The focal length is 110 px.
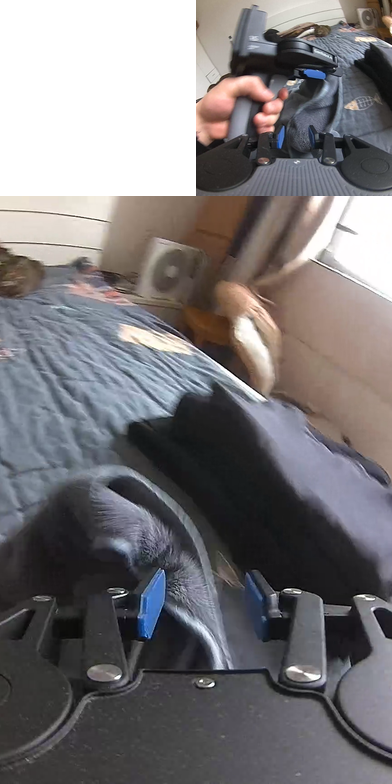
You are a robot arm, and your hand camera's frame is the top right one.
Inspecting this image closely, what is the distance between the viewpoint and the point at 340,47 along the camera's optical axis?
69.9 centimetres

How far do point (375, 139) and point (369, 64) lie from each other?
316 mm

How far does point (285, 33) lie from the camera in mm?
1319

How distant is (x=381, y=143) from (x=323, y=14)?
5.926 feet

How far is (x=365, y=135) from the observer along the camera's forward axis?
241 mm

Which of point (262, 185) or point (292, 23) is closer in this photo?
point (262, 185)

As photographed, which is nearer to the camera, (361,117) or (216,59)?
(361,117)

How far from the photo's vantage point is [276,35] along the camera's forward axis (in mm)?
1307

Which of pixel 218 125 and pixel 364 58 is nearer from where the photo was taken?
pixel 218 125

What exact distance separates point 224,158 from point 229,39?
92.91 inches

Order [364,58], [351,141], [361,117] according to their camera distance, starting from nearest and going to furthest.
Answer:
[351,141], [361,117], [364,58]

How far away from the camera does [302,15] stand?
137.2 cm

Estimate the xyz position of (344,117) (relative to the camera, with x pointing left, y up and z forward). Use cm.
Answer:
(-15.6, -5.8, 31.5)

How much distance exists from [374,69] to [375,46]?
0.10 meters

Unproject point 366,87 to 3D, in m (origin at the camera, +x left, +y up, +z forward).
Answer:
(-0.273, 0.040, 0.356)

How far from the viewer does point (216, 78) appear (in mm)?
2085

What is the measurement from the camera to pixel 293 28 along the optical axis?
51.25 inches

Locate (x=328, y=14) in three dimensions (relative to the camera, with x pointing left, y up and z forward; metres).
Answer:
(-0.522, 1.299, 1.305)

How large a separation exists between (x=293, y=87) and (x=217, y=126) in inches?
17.93

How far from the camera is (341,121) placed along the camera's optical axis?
0.31 meters

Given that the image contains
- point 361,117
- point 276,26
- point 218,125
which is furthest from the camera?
point 276,26

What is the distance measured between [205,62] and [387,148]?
112.60 inches

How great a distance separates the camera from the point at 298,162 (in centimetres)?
5.4
